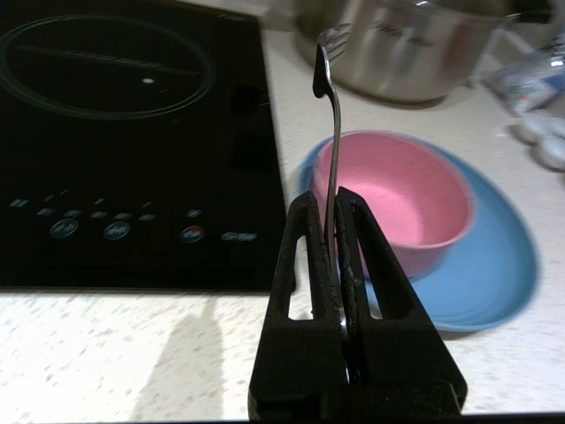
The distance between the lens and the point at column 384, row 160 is 12.5 inches.
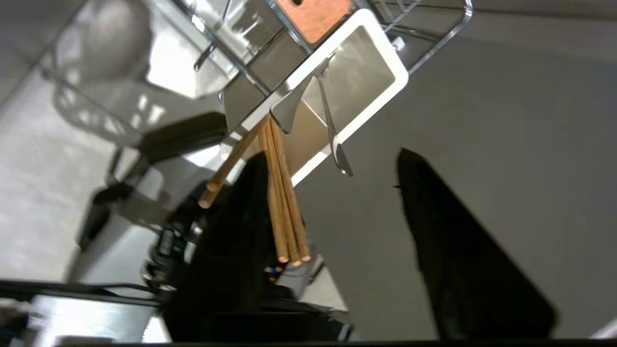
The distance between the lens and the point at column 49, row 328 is 11.8 inches.
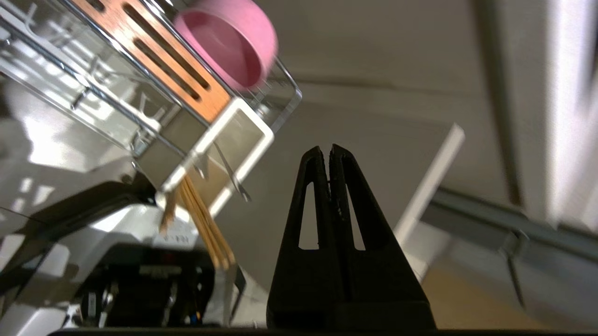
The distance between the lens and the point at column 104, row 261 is 24.3 inches.
